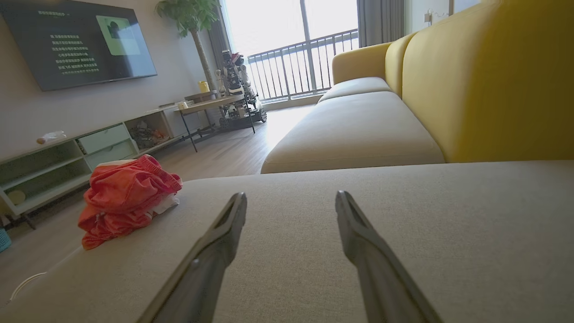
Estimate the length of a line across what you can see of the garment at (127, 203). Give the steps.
True size ≈ 15.0 cm
Edge pixels: (111, 161), (138, 228)
Size in the image = sqrt((138 - 111)^2 + (228 - 161)^2) = 72 px
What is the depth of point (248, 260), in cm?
29.5
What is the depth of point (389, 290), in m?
0.062
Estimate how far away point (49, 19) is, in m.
1.721
